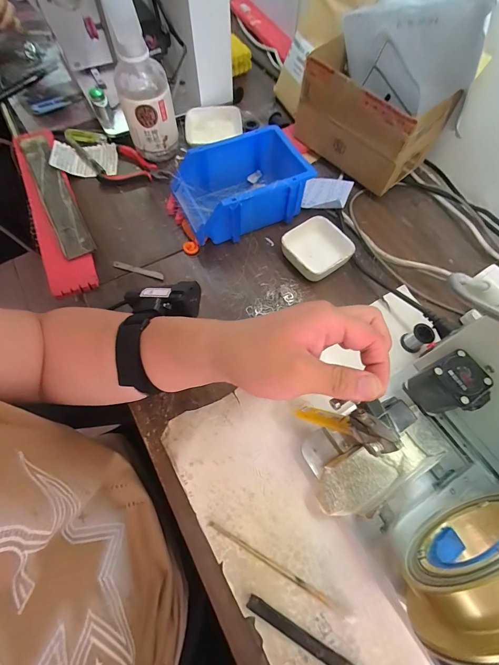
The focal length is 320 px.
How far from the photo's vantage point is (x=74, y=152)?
560 millimetres

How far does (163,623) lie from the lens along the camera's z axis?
334mm

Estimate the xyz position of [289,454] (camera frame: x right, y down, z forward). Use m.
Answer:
(0.045, 0.139, 0.359)

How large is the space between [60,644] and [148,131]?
2.028ft

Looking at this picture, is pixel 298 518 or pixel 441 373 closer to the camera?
pixel 441 373

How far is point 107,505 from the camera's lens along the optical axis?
13.19 inches

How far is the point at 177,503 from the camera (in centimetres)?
33.8

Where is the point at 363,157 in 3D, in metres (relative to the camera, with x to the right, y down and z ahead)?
(0.176, -0.269, 0.486)

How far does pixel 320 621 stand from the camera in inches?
11.77

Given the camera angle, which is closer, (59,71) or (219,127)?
(219,127)

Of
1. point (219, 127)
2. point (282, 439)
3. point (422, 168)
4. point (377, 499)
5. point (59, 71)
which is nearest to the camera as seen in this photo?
point (377, 499)

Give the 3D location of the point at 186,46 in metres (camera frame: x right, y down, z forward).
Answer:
(-0.109, -0.496, 0.548)

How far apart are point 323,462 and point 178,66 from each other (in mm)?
705

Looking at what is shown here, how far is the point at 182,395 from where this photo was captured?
1.257 ft

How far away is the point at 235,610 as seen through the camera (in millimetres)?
299

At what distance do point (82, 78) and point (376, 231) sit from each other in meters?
0.691

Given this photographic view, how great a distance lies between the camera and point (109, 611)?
10.71 inches

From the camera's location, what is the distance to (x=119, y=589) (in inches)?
11.55

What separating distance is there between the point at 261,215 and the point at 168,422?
0.311 meters

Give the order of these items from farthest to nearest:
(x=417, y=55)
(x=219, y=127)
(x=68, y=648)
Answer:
(x=219, y=127), (x=417, y=55), (x=68, y=648)

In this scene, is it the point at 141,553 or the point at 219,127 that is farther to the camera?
the point at 219,127

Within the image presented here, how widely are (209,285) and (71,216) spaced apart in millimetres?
240

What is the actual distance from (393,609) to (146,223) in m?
0.573
